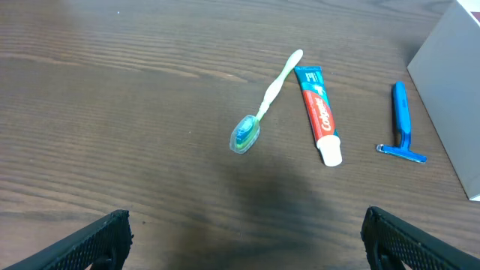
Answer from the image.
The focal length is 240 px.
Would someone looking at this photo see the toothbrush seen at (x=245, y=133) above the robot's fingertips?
Yes
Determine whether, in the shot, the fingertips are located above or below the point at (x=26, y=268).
Above
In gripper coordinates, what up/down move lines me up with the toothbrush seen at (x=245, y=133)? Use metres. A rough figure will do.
Down 0.03 m
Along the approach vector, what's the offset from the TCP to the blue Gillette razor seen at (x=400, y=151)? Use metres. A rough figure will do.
0.13 m
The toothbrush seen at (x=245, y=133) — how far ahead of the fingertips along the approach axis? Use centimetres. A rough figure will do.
14 cm
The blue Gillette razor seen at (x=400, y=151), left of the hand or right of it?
Right
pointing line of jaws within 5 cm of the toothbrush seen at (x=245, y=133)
Yes
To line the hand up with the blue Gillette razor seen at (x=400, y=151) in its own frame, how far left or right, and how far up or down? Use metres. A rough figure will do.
Right 0.16 m, down 0.04 m
